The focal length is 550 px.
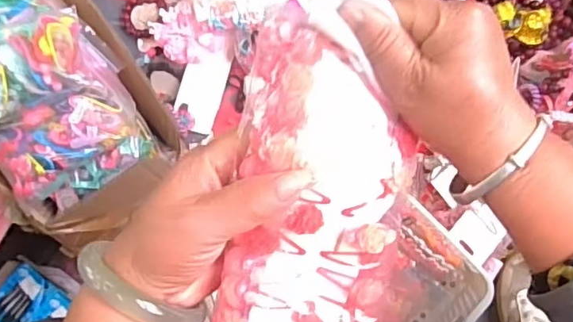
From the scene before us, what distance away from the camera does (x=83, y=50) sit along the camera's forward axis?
60.9 centimetres

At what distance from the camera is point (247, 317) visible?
0.304m

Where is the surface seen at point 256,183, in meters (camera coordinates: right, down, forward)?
(-0.014, 0.011, 0.262)

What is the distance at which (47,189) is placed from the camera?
0.582 m

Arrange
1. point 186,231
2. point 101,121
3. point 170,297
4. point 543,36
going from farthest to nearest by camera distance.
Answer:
point 543,36 → point 101,121 → point 170,297 → point 186,231

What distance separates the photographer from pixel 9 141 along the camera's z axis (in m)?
0.565

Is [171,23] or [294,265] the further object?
[171,23]

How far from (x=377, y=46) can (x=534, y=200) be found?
0.109 m

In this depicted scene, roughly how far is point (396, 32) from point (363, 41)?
17mm

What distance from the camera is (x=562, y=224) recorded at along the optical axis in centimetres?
25.9

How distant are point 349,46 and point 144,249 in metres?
0.143

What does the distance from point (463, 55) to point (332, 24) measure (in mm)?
64

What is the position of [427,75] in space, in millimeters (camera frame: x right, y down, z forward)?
(68, -41, 259)

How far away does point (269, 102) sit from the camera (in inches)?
10.99

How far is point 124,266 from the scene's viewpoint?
284 mm

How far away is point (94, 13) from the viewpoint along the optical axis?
0.635m

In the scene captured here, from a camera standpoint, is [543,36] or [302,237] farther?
[543,36]

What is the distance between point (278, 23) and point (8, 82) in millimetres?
374

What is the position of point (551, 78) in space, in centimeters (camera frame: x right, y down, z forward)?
(38.6, -12.0, 77.4)

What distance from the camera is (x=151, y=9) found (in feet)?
2.978

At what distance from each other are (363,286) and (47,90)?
1.291ft

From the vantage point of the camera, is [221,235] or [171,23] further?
[171,23]

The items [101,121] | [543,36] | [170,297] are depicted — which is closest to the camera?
[170,297]
